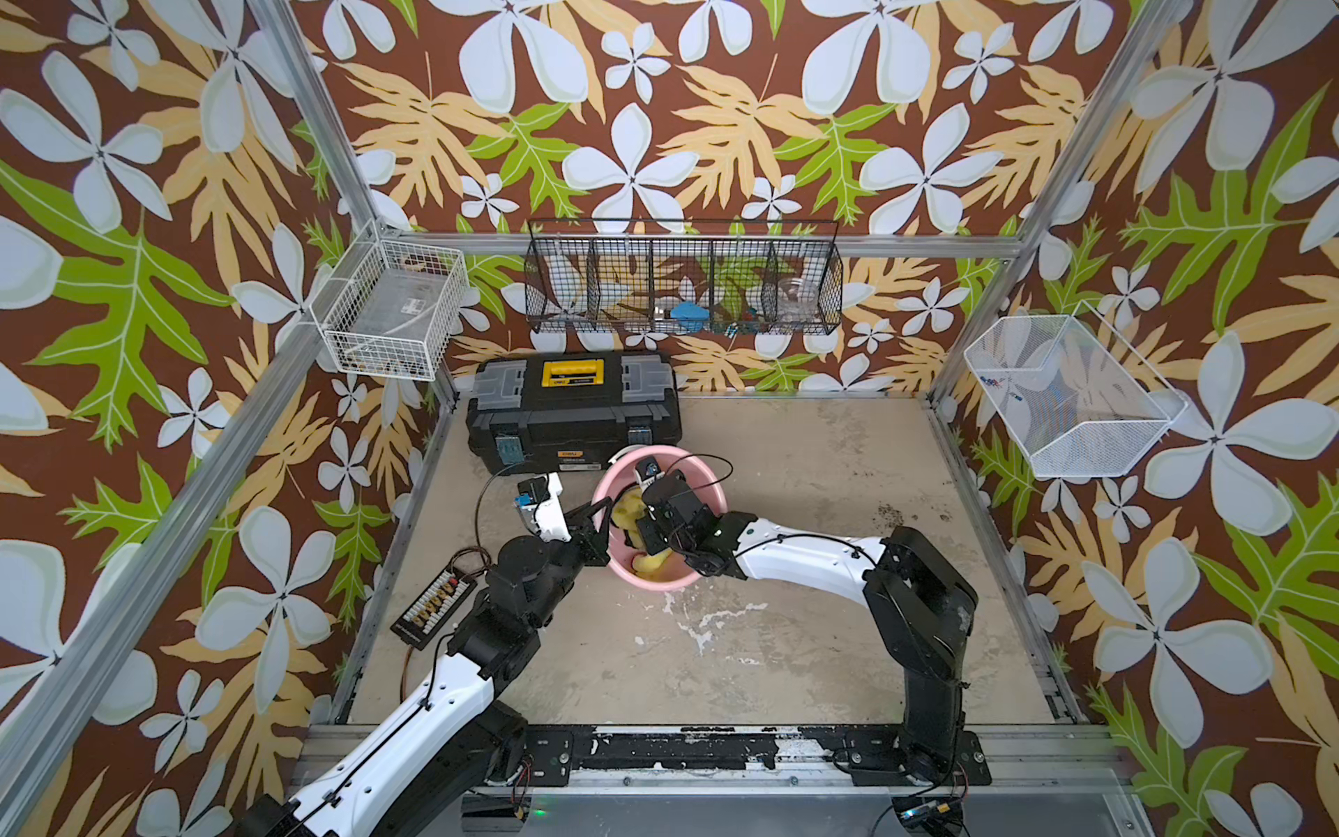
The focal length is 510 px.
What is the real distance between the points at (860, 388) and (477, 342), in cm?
92.1
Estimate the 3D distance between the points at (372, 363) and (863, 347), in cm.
98.4
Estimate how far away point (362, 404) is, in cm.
92.9
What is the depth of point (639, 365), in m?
1.03
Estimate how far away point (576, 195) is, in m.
0.89
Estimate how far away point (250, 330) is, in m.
0.67
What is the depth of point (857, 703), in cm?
81.0
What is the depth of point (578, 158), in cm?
84.3
